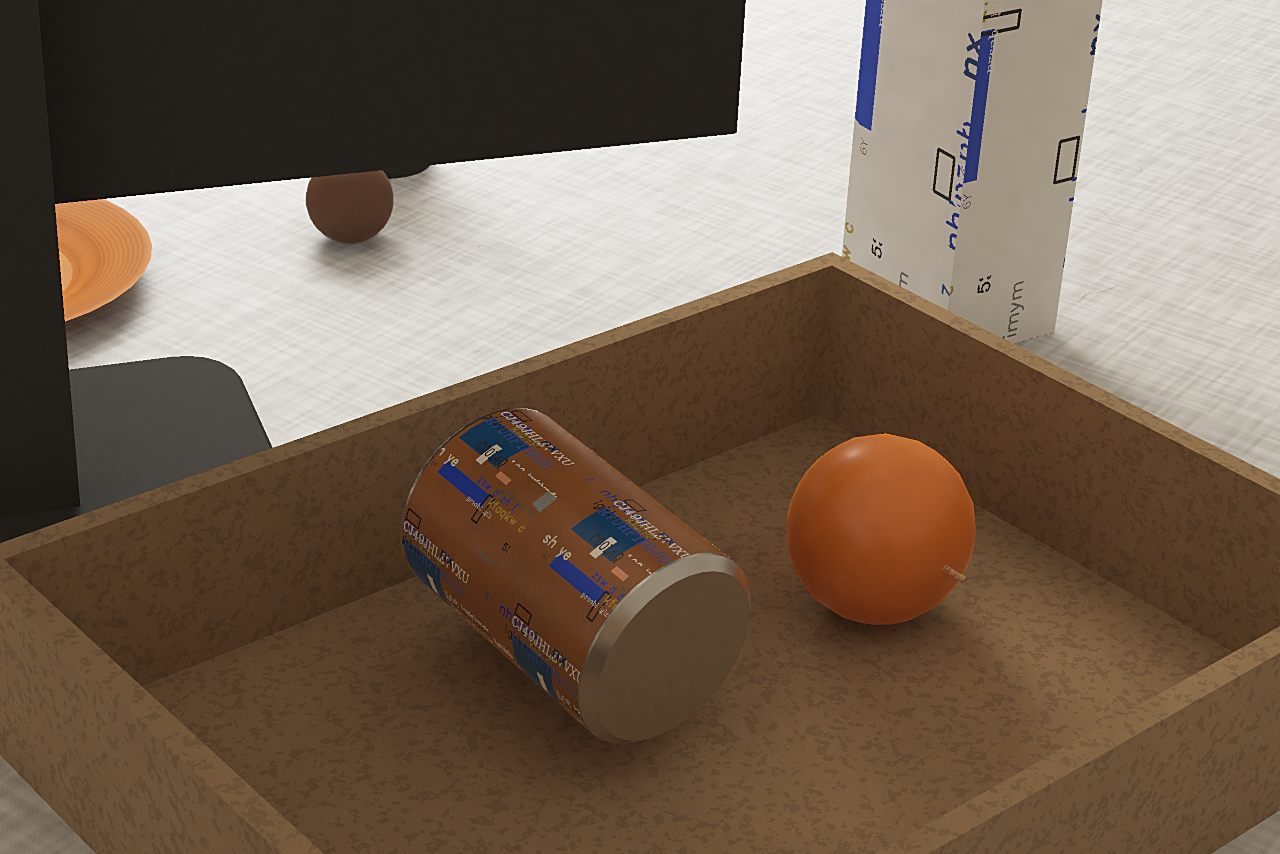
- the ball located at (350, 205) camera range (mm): 1155
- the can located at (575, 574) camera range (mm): 784
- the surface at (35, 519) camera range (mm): 933
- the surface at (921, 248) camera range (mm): 1089
